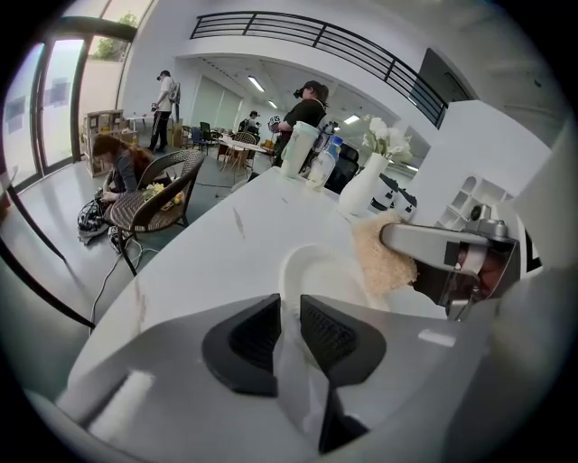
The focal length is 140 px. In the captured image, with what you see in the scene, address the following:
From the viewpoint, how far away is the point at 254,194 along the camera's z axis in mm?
264

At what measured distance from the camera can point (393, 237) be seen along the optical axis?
11.5 centimetres

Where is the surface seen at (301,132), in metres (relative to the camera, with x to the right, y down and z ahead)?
(0.044, -0.308, 0.383)

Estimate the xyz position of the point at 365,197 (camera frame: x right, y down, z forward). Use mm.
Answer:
(246, -97, 391)

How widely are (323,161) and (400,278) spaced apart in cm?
40.6

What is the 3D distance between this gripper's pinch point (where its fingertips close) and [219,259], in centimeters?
8.1

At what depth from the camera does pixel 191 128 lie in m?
2.635

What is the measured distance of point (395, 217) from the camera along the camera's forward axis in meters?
0.127

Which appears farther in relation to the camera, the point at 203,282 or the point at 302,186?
the point at 302,186

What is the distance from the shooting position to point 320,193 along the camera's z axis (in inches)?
18.17

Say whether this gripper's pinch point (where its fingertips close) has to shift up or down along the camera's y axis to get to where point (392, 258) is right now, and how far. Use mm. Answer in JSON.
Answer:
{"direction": "up", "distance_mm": 22}

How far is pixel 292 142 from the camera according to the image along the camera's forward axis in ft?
1.318

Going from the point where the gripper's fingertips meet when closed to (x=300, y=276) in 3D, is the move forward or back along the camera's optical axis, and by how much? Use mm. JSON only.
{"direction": "forward", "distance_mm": 37}

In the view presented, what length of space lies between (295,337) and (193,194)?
1849 millimetres

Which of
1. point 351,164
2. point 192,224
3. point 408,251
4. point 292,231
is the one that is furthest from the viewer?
point 351,164

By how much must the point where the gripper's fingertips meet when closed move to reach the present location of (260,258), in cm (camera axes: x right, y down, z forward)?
(-3.8, -2.0, 4.0)

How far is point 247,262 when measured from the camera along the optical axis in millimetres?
138

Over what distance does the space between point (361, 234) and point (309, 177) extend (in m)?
0.372

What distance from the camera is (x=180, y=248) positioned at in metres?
0.116

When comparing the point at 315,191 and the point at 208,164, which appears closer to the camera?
the point at 315,191

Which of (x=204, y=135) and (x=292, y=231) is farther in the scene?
(x=204, y=135)

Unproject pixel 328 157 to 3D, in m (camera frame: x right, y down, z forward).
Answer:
(0.133, -0.230, 0.405)

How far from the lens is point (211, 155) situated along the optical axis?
3.046 m

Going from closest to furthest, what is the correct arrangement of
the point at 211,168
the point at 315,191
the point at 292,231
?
the point at 292,231
the point at 315,191
the point at 211,168

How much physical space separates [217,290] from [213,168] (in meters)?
2.862

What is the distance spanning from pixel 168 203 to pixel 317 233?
828mm

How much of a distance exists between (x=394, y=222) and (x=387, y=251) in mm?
34
